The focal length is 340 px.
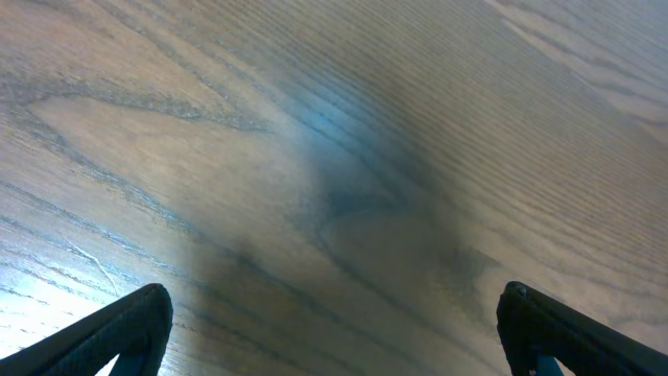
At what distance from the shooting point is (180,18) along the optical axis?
175 millimetres

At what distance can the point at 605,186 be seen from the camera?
257mm

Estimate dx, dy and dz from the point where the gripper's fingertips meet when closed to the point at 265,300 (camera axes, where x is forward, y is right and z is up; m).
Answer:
(0.064, -0.030, -0.019)

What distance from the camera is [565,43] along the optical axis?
28.0cm

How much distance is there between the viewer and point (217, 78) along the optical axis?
0.175 metres

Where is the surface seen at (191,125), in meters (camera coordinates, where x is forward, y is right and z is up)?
(0.165, -0.068, 0.030)

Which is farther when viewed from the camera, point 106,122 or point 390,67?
point 390,67

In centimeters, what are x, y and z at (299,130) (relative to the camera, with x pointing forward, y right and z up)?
(18.3, -1.7, 3.1)

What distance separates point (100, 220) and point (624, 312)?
324 millimetres

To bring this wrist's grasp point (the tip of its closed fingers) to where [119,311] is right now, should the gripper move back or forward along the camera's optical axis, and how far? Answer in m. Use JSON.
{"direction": "back", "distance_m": 0.018}

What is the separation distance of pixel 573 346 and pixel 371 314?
0.118 meters

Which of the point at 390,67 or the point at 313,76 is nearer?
the point at 313,76

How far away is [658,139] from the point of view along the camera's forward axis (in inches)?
11.53

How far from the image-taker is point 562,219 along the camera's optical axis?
234mm

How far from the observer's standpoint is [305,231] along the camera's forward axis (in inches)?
6.78

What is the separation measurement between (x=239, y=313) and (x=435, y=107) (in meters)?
0.168

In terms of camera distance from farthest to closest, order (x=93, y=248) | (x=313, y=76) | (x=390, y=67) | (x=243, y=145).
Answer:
(x=390, y=67)
(x=313, y=76)
(x=243, y=145)
(x=93, y=248)

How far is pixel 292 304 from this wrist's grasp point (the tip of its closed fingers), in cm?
7.3

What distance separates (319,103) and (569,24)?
0.250 meters

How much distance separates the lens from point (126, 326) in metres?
0.078

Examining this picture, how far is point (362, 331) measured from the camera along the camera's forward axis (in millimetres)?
171

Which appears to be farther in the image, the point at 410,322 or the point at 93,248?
the point at 410,322

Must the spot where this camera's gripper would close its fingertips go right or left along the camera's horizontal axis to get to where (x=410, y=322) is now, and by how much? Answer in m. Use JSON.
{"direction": "right", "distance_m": 0.043}

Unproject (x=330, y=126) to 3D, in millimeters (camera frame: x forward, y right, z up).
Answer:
(190, 0, 33)

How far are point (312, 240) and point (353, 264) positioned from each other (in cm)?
2.5

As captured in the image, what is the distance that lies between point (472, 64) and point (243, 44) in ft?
0.517

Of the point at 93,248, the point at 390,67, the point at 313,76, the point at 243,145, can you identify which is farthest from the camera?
the point at 390,67
